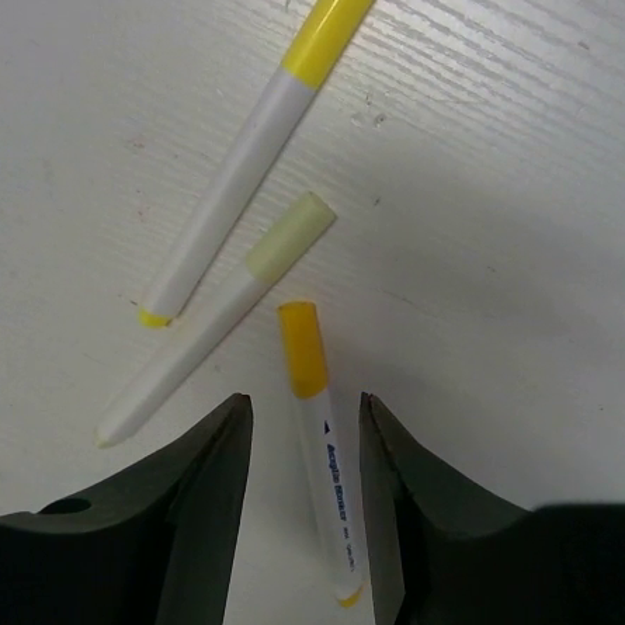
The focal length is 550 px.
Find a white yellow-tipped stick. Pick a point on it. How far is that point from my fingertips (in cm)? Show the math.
Where the fingertips would meet: pixel (304, 406), depth ≈ 14.9 cm
White yellow-tipped stick: pixel (329, 28), depth ≈ 14.8 cm
Ahead = object depth - fingertip depth = 14.8 - 14.9 = -0.1 cm
Right of the fingertips ≈ 0.7 cm
Down from the fingertips ≈ -10.2 cm
Distance = √(ahead² + right² + down²) = √((-0.1)² + 0.7² + (-10.2)²) = 10.2 cm
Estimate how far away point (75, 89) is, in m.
0.169
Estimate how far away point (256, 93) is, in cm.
16.2
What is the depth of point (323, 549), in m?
0.219
